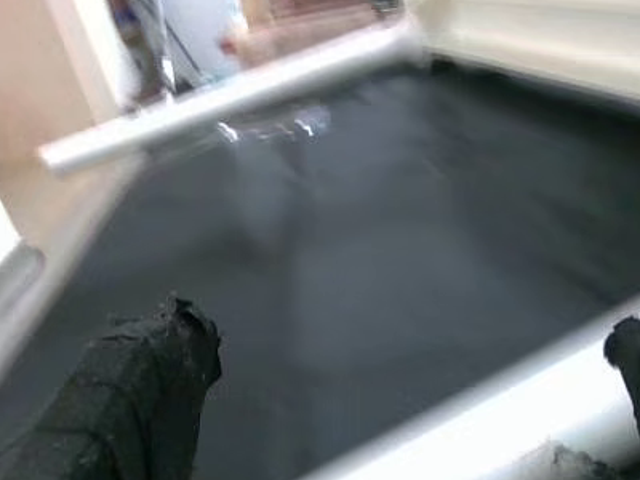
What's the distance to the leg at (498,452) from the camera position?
0.179 m

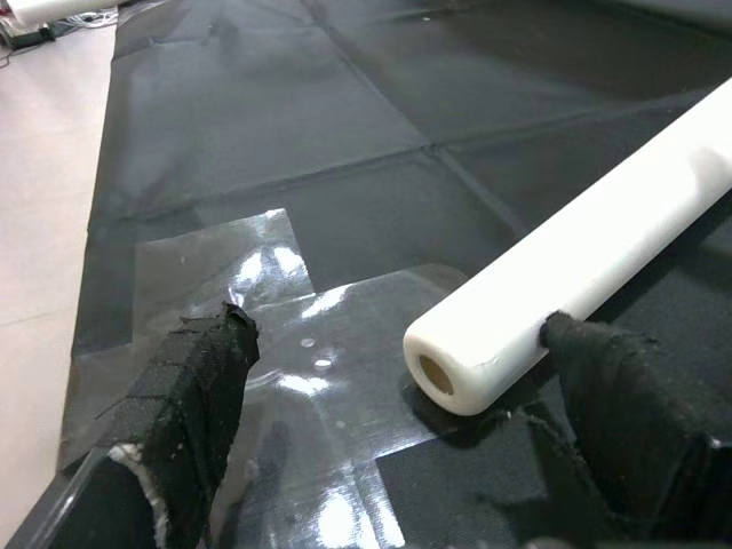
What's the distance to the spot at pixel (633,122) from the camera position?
0.248 m

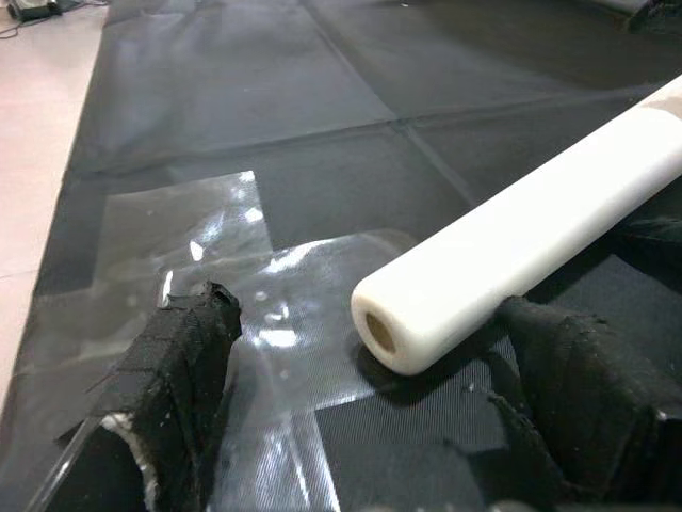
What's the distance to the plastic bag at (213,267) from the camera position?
0.162 m

